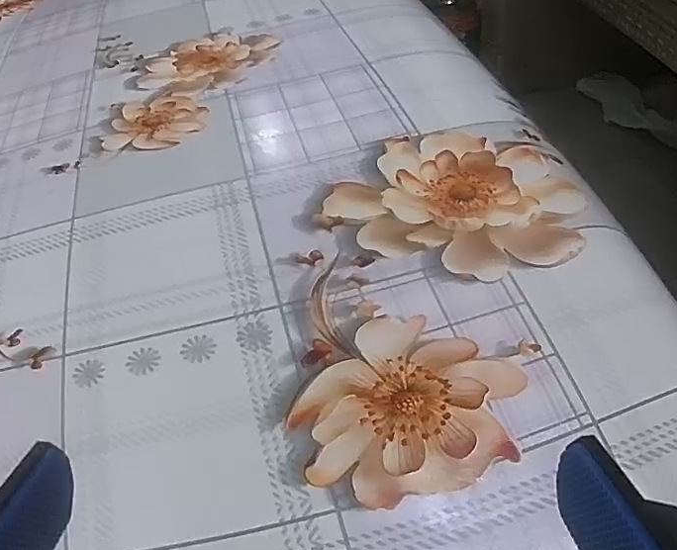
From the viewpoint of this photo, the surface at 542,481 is 8.0 inches away.
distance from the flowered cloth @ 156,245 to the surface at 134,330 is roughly 2.2 inches
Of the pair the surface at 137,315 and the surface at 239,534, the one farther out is the surface at 137,315.
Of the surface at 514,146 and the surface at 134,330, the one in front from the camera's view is the surface at 134,330.
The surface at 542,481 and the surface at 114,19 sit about 21.5 inches from each other.
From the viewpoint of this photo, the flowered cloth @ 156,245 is 11.9 inches away.
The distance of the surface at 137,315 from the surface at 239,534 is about 4.7 inches.
